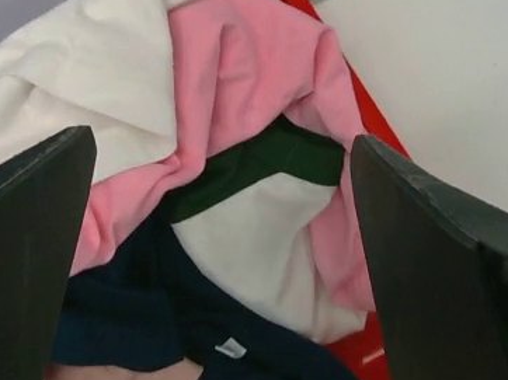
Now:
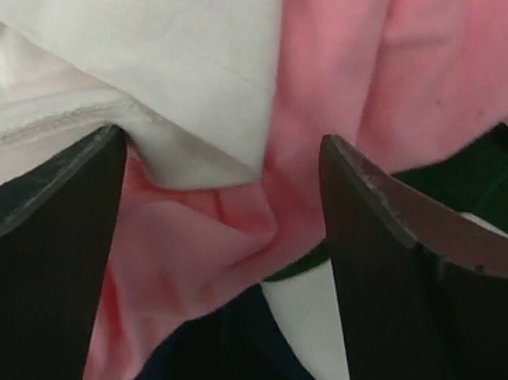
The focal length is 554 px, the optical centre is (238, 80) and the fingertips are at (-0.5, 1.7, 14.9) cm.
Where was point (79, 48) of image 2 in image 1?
[78, 95]
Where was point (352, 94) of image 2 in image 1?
[206, 102]
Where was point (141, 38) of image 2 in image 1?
[108, 87]
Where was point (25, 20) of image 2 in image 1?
[50, 85]
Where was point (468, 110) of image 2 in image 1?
[264, 108]
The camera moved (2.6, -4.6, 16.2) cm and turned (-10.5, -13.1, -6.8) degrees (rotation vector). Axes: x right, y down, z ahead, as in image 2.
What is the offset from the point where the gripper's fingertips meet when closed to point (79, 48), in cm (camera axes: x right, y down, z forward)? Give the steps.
Match in image 1: (78, 95)
Lens distortion: small
With the camera's turn undone = (78, 95) rotated by (10.5, 13.1, 6.8) degrees = (213, -17)
Shift in x = 213 - 79 = 134 px
Pixels from centre = 213 - 238 = -25 px
Depth = (focal length * move right - pixels from centre * move ahead) / shift = (554 * 2.6 - (-25) * 16.2) / 134 = (1440.4 - (-405)) / 134 = 1845.4 / 134 = 13.8 cm
Right of the camera = (x - centre x) * depth / focal length = (79 - 238) * 13.8 / 554 = -4.0 cm
Down from the camera = (y - centre y) * depth / focal length = (48 - 80) * 13.8 / 554 = -0.8 cm
Offset = (right, down, depth) - fingertips = (-4.0, -0.8, 13.8) - (-0.5, 1.7, 14.9) = (-3.5, -2.5, -1.1) cm
Between the fingers? no
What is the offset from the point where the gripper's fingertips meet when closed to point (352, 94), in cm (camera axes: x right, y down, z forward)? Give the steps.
Match in image 1: (206, 102)
Lens distortion: small
With the camera's turn undone = (206, 102) rotated by (10.5, 13.1, 6.8) degrees = (338, 3)
Shift in y = 3 - 94 = -91 px
Pixels from centre = 3 - 80 = -77 px
Depth = (focal length * move down - pixels from centre * move ahead) / shift = (554 * (-4.6) - (-77) * 16.2) / (-91) = (-2548.4 - (-1247.4)) / (-91) = -1301 / (-91) = 14.3 cm
Right of the camera = (x - centre x) * depth / focal length = (352 - 238) * 14.3 / 554 = 2.9 cm
Down from the camera = (y - centre y) * depth / focal length = (94 - 80) * 14.3 / 554 = 0.4 cm
Offset = (right, down, depth) - fingertips = (2.9, 0.4, 14.3) - (-0.5, 1.7, 14.9) = (3.4, -1.3, -0.6) cm
Between the fingers? maybe
